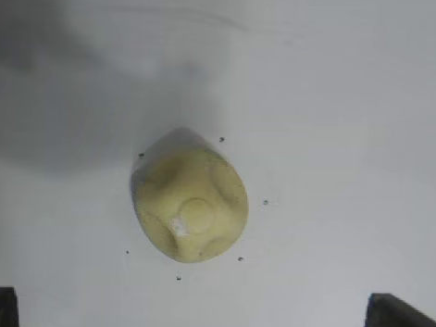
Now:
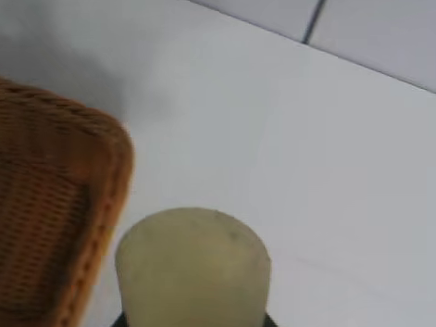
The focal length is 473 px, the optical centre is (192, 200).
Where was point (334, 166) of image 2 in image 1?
out of view
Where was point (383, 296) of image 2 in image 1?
[208, 29]
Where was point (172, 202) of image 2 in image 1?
out of view
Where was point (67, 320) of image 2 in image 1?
out of view
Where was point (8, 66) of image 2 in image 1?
out of view
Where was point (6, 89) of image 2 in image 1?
out of view
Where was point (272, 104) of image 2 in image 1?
out of view
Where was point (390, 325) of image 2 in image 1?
[224, 64]
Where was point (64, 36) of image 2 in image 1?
out of view
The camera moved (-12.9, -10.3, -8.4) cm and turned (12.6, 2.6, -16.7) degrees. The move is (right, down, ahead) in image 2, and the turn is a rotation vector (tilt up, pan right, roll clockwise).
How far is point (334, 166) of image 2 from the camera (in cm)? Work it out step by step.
Same point in image 1: out of view, so can't triangulate
Depth ≈ 37.6 cm
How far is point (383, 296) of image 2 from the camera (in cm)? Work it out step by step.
Same point in image 1: (208, 29)
Lens distortion: small
Without the rotation = (208, 29) rotated by (-12.6, -2.6, 16.7) degrees = (218, 146)
Disparity in x = 218 - 383 = -165 px
Pixels from centre = 218 - 192 = 26 px
Depth = (focal length * move right - pixels from centre * move ahead) / disparity = (473 * (-12.9) - 26 * (-8.4)) / (-165) = (-6101.7 - (-218.4)) / (-165) = -5883.3 / (-165) = 35.7 cm
